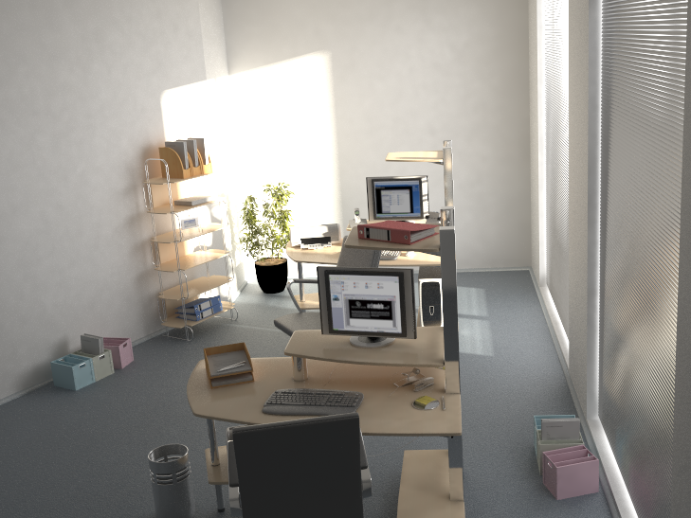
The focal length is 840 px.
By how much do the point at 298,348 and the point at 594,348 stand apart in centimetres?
190

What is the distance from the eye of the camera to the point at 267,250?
8.97 meters

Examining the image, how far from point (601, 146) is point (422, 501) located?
2.21 meters

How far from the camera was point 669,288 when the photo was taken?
10.9 ft

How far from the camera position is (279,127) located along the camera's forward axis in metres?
8.60

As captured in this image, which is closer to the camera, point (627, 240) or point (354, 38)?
point (627, 240)

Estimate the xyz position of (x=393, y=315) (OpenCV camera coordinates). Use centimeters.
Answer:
(25, 29, 432)

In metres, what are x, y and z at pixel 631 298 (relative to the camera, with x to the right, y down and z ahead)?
(1.40, 0.20, 4.04)

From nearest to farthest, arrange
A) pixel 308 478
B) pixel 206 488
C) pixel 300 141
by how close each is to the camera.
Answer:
pixel 308 478 → pixel 206 488 → pixel 300 141

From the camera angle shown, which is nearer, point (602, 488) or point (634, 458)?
point (634, 458)

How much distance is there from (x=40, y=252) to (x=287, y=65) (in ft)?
10.5

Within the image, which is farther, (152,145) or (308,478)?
(152,145)

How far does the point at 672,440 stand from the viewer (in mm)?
3363

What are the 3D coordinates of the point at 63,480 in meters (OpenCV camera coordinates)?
(-1.67, 1.32, 5.12)

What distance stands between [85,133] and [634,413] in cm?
468

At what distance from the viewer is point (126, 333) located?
7250 mm

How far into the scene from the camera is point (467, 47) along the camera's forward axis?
322 inches

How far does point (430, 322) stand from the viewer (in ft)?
22.1

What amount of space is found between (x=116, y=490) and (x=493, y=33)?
5.48 meters

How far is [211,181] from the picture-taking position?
794 cm

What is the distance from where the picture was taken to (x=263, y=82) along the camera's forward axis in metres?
8.51

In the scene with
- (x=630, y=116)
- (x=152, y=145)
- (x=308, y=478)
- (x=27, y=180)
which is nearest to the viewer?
(x=308, y=478)

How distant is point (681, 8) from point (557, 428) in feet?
8.25
